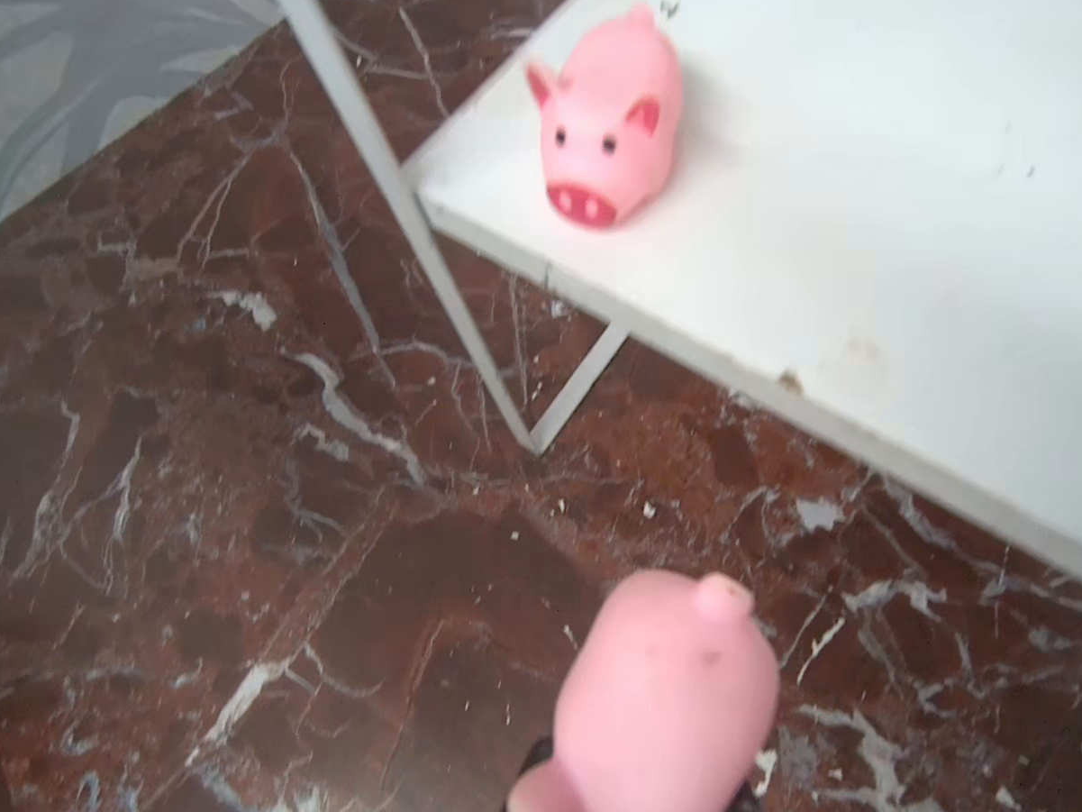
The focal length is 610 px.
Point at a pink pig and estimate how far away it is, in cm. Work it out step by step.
Location: (612, 97)
Edge pixels: (595, 27), (628, 214)
Apparent span = √((628 - 595)² + (214 - 27)²) = 190 px
Real span ≈ 4.1 cm
Distance = focal length × real span / apparent span = 610 × 4.1 / 190 = 13.2 cm
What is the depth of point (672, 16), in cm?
18.3
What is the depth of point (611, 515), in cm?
29.1
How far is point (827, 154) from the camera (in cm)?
15.3
